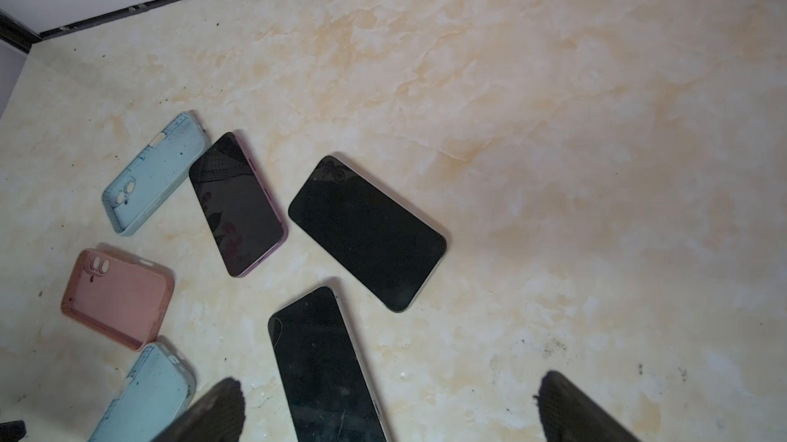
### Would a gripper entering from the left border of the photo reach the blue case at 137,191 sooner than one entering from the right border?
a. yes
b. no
a

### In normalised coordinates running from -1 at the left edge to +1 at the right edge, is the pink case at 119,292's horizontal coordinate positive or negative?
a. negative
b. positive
a

